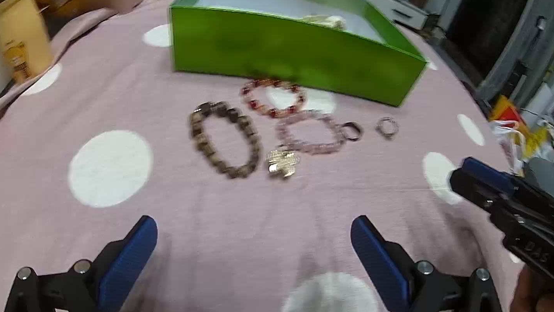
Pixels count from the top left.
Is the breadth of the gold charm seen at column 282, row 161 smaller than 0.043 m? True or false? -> true
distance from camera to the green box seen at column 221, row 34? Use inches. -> 7.8 in
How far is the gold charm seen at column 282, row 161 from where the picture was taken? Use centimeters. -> 17.7 cm
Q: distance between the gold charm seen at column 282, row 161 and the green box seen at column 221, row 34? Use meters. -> 0.126 m
